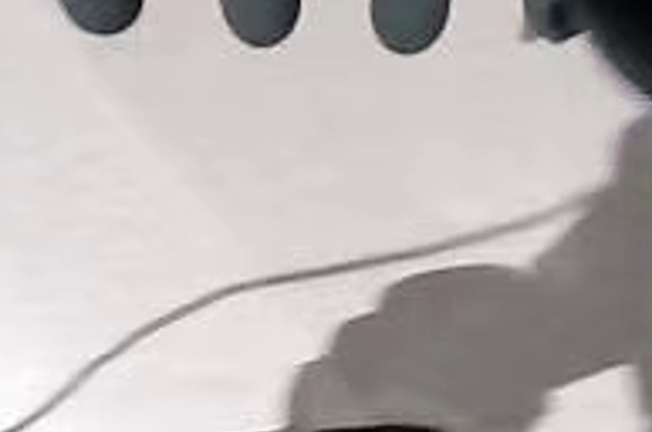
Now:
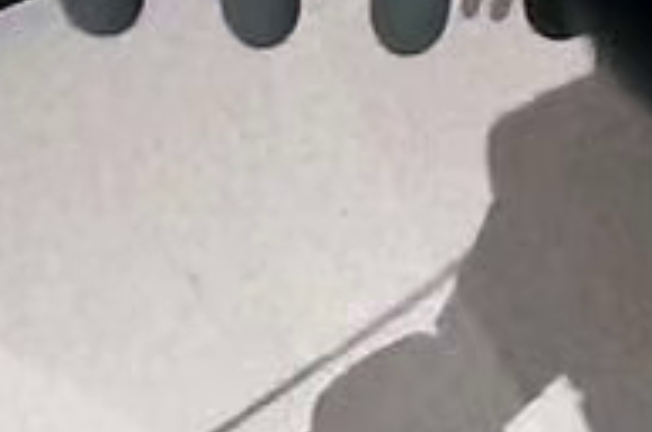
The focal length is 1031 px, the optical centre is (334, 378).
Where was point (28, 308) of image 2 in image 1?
[160, 78]
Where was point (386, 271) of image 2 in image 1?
[509, 187]
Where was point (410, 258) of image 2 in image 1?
[535, 182]
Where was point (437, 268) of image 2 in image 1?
[562, 194]
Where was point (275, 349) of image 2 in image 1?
[378, 210]
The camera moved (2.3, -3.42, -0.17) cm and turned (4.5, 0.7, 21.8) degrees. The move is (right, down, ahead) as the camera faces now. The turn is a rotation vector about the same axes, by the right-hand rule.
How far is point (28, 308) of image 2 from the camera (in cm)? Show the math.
Match in image 1: (160, 78)
Lens distortion: small
Without the rotation = (160, 78) rotated by (-4.5, -0.7, -21.8) degrees = (68, 248)
Disparity in y = 248 − 308 = -60 px
Pixels from centre = 248 − 378 = -130 px
Depth = (focal length × move down − pixels from centre × move ahead) ÷ disparity = (1031 × (-3.42) − (-130) × (-0.17)) ÷ (-60) = (-3526.02 − 22.1) ÷ (-60) = -3548.12 ÷ (-60) = 59.1 cm
